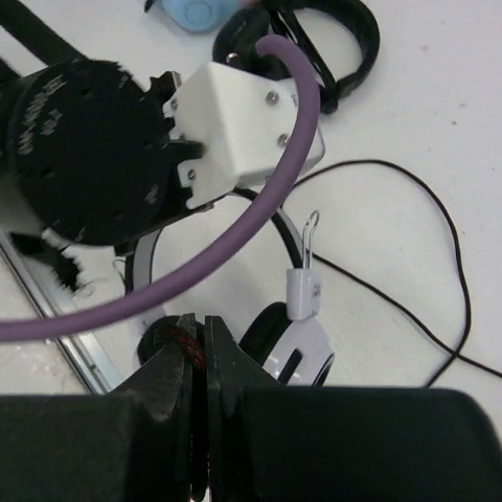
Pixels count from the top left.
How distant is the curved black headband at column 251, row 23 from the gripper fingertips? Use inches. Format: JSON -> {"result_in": 16.7}
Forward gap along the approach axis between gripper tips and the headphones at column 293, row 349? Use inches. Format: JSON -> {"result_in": 2.6}
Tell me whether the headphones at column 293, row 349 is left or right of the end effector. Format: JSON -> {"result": "right"}
